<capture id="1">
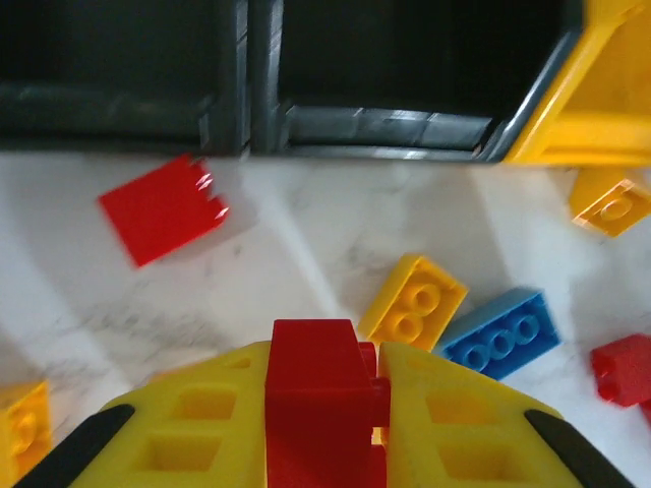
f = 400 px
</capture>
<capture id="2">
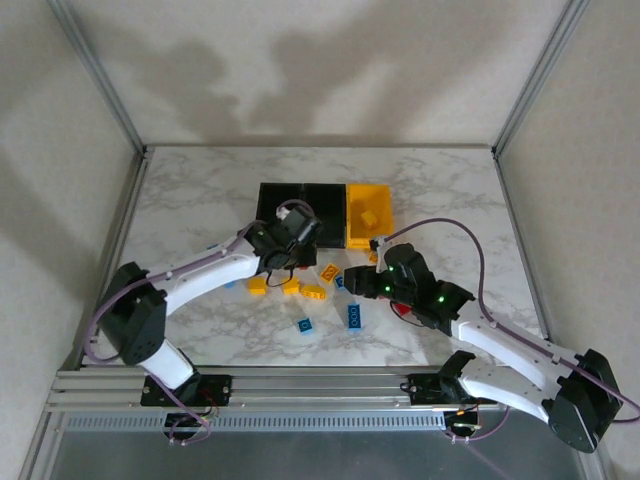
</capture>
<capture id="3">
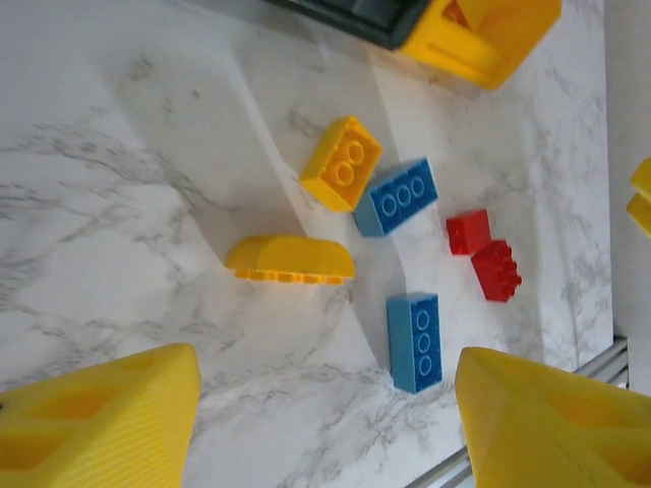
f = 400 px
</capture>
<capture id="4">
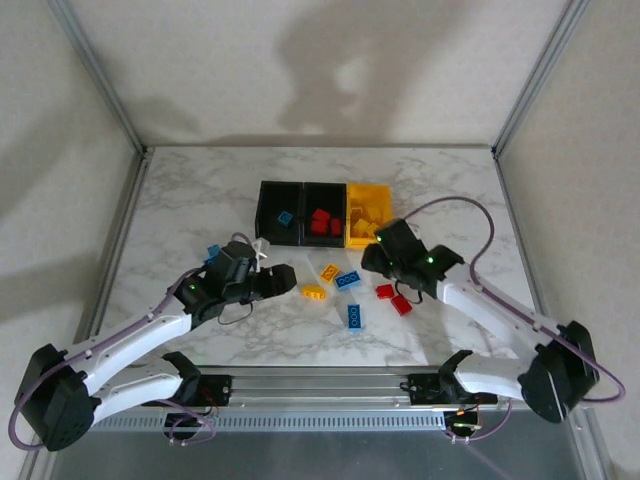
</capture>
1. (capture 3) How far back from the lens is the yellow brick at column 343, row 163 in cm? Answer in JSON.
{"estimate_cm": 23.0}
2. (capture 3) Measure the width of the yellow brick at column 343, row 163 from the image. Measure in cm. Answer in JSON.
{"estimate_cm": 3.8}
